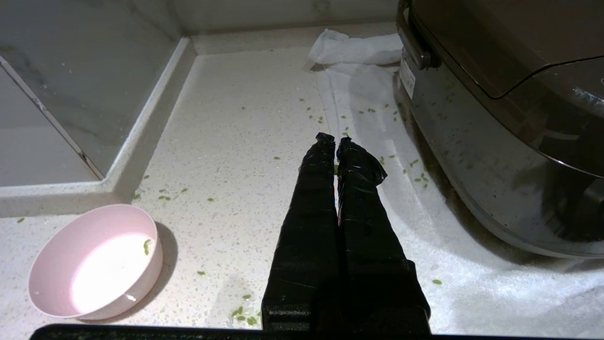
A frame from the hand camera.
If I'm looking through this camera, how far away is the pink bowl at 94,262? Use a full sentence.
The pink bowl at 94,262 is at a depth of 31.1 centimeters.
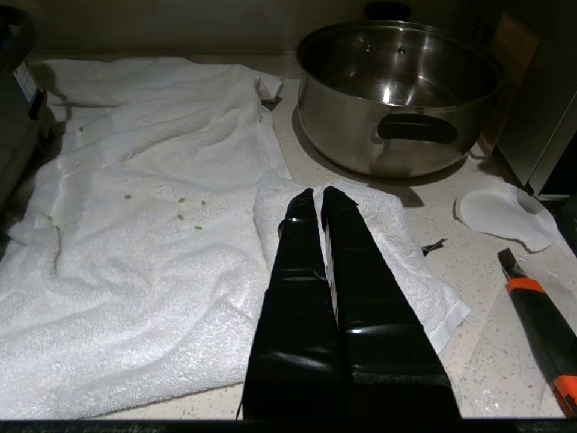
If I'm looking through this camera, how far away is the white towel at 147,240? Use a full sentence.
The white towel at 147,240 is at a depth of 39.1 centimeters.
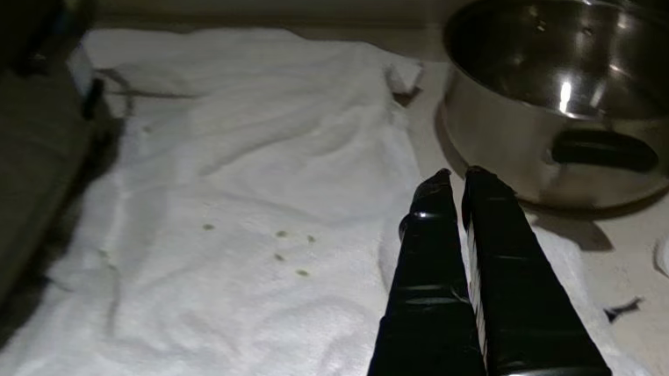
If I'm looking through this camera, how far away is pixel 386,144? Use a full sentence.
Pixel 386,144 is at a depth of 56.9 centimeters.
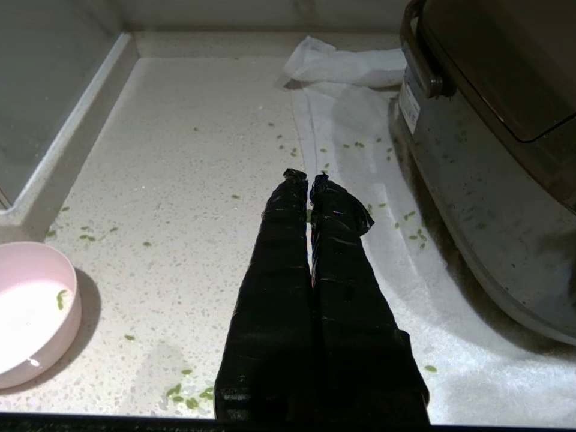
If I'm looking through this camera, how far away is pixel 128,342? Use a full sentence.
Pixel 128,342 is at a depth of 28.4 centimeters.
